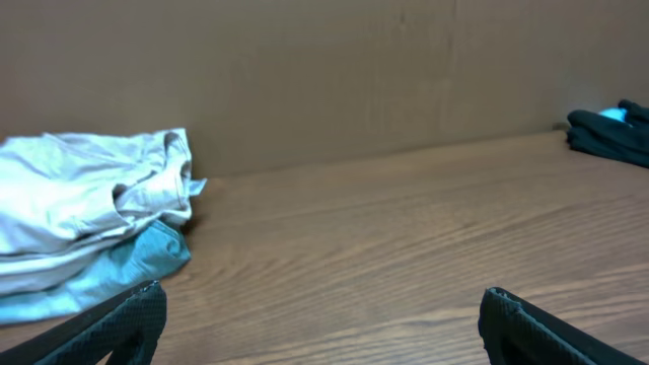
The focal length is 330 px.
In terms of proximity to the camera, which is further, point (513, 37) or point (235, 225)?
point (513, 37)

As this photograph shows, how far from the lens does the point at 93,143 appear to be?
47.0cm

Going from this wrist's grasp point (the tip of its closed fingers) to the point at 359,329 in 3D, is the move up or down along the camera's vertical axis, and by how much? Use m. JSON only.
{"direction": "down", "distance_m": 0.104}

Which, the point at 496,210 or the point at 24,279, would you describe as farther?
the point at 496,210

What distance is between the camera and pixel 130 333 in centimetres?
7.9

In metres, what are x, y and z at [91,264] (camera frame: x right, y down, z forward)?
(-0.244, 0.084, 0.340)

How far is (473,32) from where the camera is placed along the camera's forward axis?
0.58 meters

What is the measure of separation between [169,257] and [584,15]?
81.7 centimetres

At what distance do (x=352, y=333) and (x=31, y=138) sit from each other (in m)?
0.52

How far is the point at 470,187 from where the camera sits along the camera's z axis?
1.751ft

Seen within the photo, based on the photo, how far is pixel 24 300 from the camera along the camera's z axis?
1.075 ft

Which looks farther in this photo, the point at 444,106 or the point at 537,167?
the point at 444,106

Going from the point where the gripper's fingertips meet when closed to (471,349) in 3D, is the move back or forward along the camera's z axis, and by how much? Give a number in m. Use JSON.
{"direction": "forward", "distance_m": 0.191}

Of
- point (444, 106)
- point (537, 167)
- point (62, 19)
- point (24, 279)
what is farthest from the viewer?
point (444, 106)

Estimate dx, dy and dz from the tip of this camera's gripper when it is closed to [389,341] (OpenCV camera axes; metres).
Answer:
(0.059, 0.109, 0.203)

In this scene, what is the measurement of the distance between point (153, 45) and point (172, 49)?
0.03 m

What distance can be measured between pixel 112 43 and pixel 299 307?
441 mm

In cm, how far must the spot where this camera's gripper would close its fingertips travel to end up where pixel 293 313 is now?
25.6

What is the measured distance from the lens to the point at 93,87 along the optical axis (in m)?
0.48

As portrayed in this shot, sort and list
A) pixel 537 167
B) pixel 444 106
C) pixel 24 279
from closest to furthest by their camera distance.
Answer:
pixel 24 279, pixel 537 167, pixel 444 106

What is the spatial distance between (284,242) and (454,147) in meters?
0.43

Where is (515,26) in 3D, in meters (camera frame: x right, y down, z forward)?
(0.347, -0.287, 0.596)

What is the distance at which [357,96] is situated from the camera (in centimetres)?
58.7

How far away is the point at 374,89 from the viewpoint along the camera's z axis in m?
0.59

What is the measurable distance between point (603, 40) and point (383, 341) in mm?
759

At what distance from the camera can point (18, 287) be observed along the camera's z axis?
314mm

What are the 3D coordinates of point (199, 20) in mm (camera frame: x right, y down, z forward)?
(-181, -233, 468)
